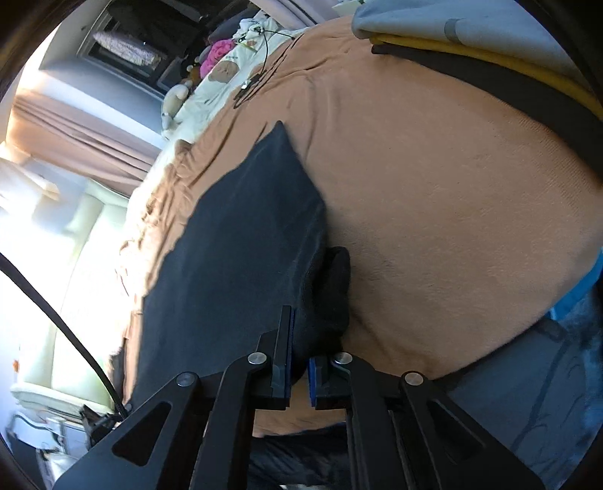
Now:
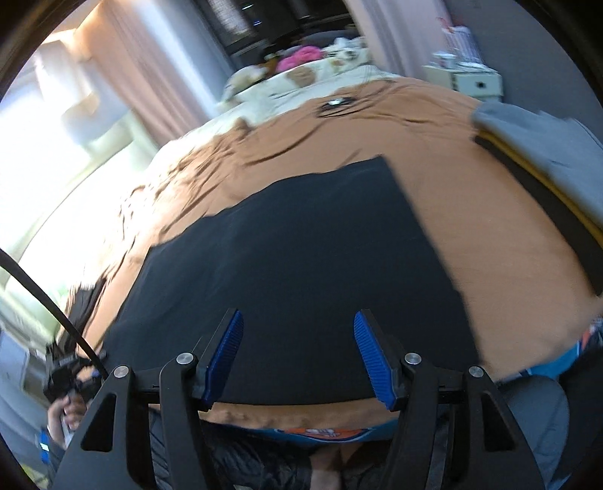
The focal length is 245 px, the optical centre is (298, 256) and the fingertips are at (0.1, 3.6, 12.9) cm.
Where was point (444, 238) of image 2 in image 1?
[342, 189]
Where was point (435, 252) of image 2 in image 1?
[326, 214]
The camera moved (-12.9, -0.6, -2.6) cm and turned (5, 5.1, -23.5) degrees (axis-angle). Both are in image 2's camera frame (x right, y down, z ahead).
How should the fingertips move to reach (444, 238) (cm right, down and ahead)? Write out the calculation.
Same point in image 1: (342, 189)
Lens distortion: too large to triangulate
Depth ≈ 23.1 cm
Right of the camera ≈ 15.9 cm
Down from the camera ≈ -2.0 cm
From the fingertips = (right, down, depth) - fingertips = (15.9, -2.0, 23.1) - (0.1, 3.6, 12.9) = (15.8, -5.6, 10.2) cm
Would closing now pinch that exact spot? no
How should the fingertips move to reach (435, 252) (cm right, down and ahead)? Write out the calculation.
Same point in image 1: (326, 214)
Lens distortion: too large to triangulate
Depth ≈ 22.4 cm
Right of the camera ≈ 14.2 cm
Down from the camera ≈ -0.4 cm
From the fingertips = (right, down, depth) - fingertips = (14.2, -0.4, 22.4) - (0.1, 3.6, 12.9) = (14.1, -4.0, 9.5) cm
Would closing now pinch that exact spot? no
